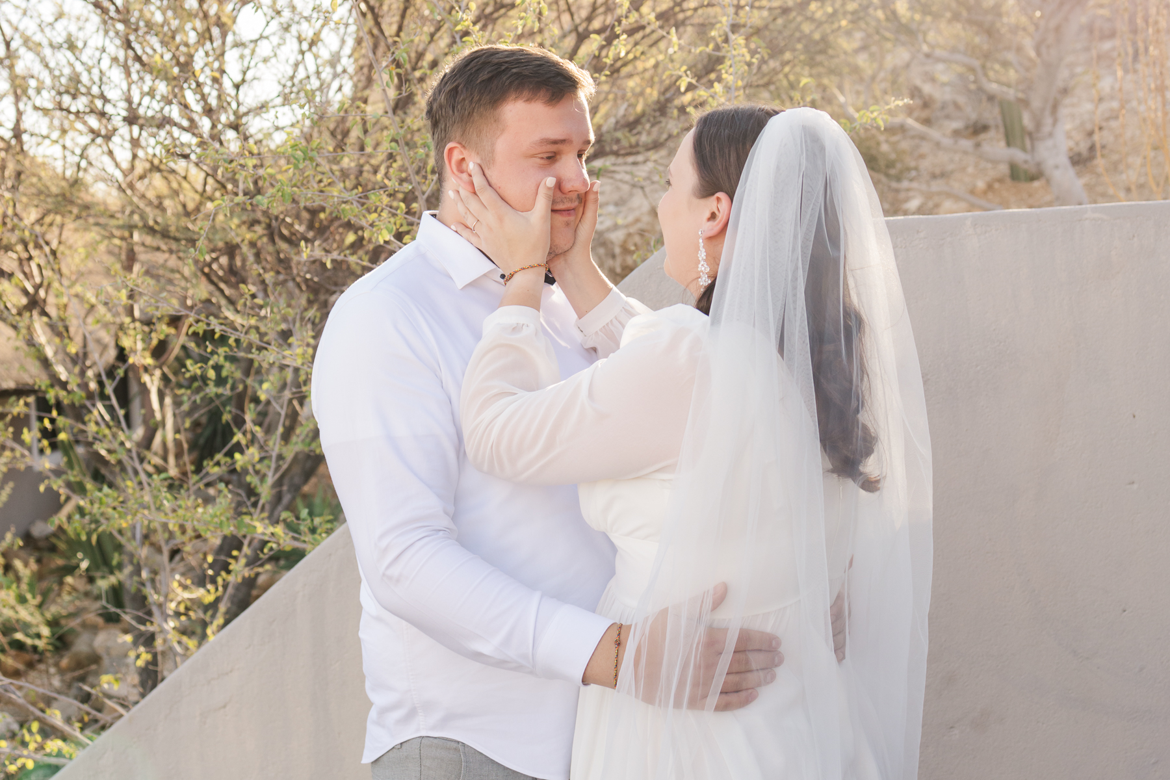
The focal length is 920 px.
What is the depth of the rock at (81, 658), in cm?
690.6
